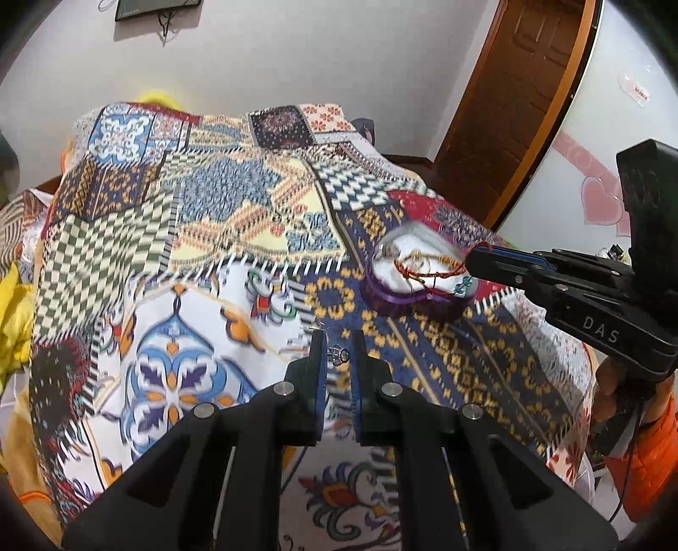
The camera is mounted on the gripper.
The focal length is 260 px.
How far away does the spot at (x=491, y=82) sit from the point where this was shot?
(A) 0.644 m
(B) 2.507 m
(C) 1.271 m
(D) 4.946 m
C
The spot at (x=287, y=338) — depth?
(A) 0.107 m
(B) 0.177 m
B
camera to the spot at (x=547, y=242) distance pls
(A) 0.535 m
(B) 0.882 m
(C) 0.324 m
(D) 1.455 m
B
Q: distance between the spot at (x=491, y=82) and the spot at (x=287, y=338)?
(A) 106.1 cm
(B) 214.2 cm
B
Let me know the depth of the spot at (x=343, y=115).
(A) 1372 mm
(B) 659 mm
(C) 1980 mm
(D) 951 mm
B
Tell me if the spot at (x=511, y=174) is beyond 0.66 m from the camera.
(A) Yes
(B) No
A
